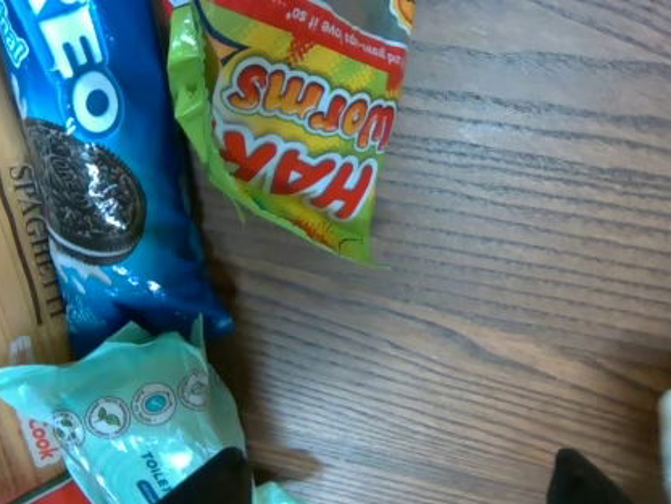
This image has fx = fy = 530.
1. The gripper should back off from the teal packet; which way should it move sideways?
right
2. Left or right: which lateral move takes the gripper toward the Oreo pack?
left
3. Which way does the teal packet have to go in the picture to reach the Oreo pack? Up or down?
up
